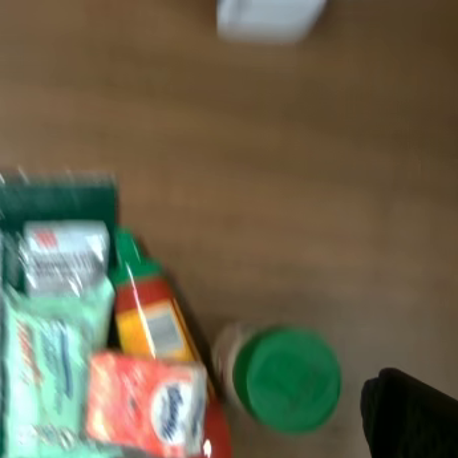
How far forward is the long green packet near [56, 325], measured from the fingertips along where the gripper points?
15.6cm
Relative to my gripper, is the long green packet near [56, 325] on the left or the right?
left
